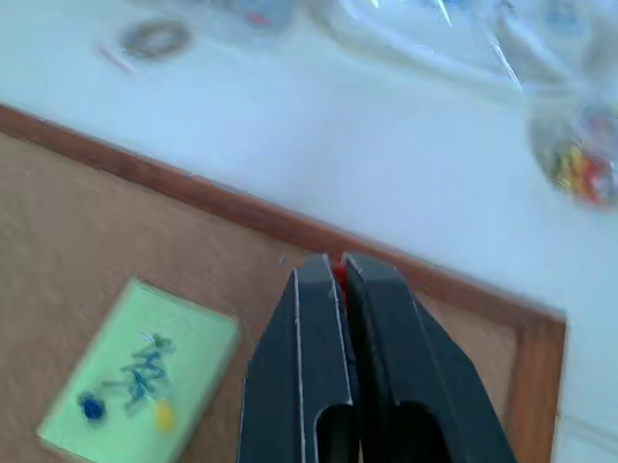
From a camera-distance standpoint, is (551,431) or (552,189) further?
(552,189)

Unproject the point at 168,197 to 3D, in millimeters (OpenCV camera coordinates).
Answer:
(-74, -18, 237)

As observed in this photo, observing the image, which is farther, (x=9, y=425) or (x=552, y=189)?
(x=552, y=189)

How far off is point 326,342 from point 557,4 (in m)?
0.314

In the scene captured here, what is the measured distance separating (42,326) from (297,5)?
28.9cm

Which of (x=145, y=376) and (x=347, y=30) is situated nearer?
(x=145, y=376)

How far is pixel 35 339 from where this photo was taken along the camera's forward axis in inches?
7.25

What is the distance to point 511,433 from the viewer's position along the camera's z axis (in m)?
0.175

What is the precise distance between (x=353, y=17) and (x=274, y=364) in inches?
12.49

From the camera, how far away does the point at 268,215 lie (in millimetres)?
235

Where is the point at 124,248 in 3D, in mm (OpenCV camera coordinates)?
(-90, 8, 217)

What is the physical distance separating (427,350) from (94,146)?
0.797 feet

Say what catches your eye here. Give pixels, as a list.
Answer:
- red pushpin (340, 277)

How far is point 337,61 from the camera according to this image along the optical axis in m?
0.343

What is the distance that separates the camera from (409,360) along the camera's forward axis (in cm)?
6.4

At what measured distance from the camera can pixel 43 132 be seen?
0.847 feet

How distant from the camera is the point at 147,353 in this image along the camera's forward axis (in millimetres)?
184

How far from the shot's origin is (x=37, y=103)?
28.7cm
